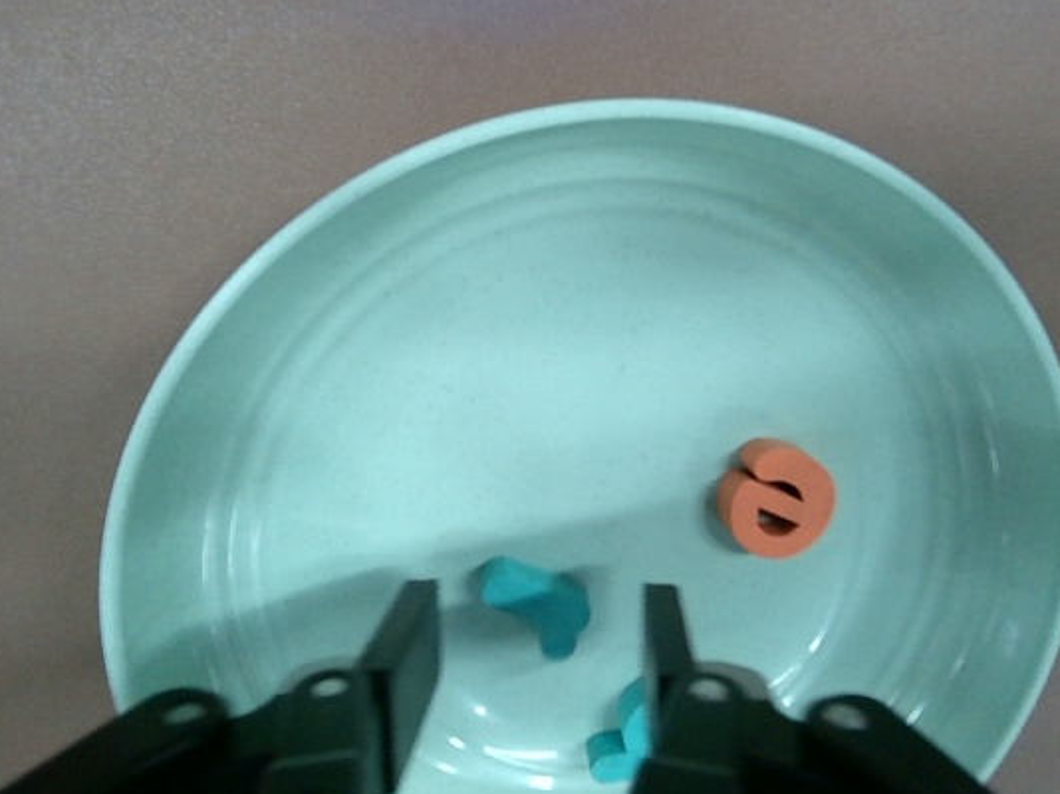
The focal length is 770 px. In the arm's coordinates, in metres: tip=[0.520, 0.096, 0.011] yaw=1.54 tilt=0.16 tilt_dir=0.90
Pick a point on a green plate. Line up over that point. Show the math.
Green plate: at (550, 326)
Where the gripper would land: (541, 612)
Error right in the image ≈ 0.004 m
Error up in the image ≈ 0.063 m
Image right, in the arm's axes = (cos(yaw), sin(yaw)) = (cos(1.54), sin(1.54)) = (0.031, 1.000)
Image up, in the arm's axes = (-sin(yaw), cos(yaw)) = (-1.000, 0.031)
Move = error right × image right + error up × image up = 0.004 × (0.031, 1.000) + 0.063 × (-1.000, 0.031) = (-0.063, 0.006) m
New position = tip + move = (0.520, 0.096) + (-0.063, 0.006) = (0.457, 0.102) m
Length of the move = √((-0.063)² + 0.006²) = 0.063 m
Lined up already (within 0.02 m)? 0.063 ≥ 0.02, so no
